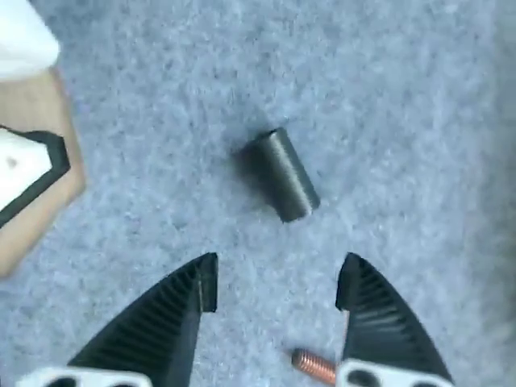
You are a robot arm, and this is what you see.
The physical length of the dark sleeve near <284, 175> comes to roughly 4cm.
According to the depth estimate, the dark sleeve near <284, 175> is 15cm from the camera.
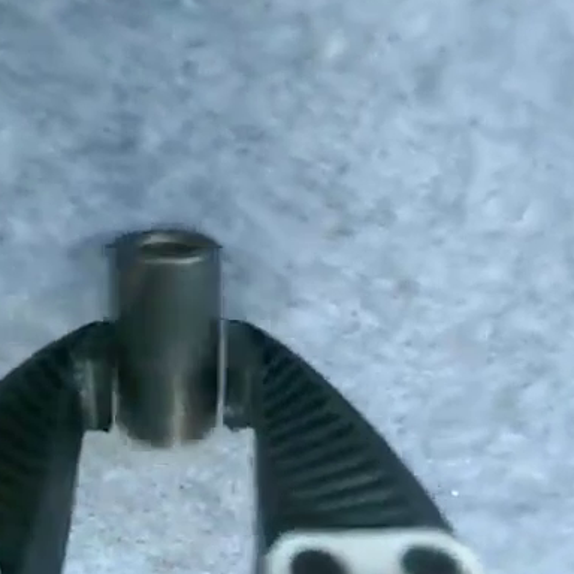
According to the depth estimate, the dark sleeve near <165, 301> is 10cm from the camera.
